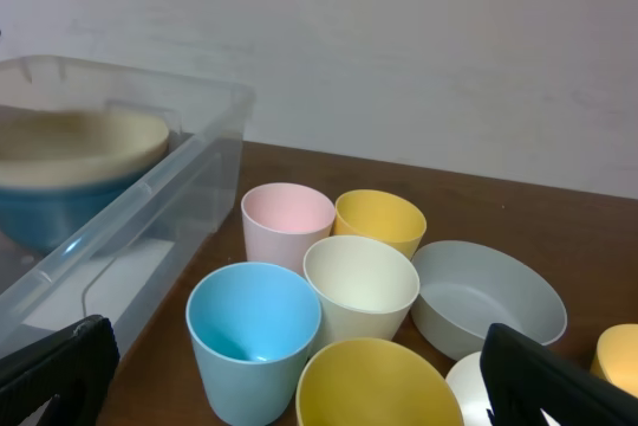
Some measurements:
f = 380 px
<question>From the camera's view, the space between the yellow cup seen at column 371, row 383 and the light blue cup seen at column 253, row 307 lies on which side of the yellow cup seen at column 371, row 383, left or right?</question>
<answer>Left</answer>
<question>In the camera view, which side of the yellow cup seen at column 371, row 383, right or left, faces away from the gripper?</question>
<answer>Right</answer>
